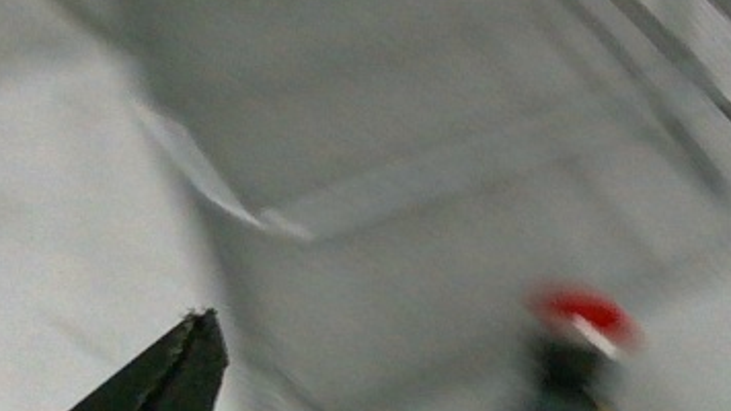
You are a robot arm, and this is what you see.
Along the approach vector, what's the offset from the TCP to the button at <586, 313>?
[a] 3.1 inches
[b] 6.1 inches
b
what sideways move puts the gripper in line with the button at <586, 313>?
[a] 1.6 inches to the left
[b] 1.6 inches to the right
b
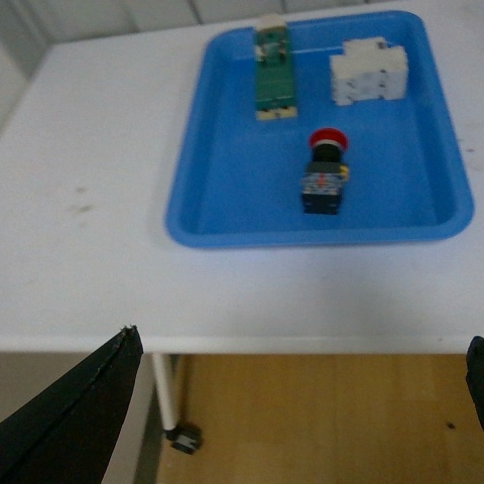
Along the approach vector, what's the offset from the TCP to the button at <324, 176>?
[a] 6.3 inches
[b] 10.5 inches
b
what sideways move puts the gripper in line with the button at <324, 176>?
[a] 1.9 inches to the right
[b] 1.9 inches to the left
a
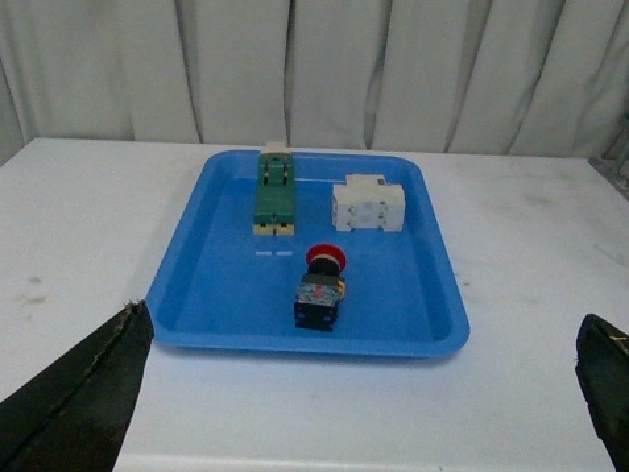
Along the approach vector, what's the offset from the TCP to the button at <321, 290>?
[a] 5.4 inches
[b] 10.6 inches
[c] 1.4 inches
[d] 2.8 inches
b
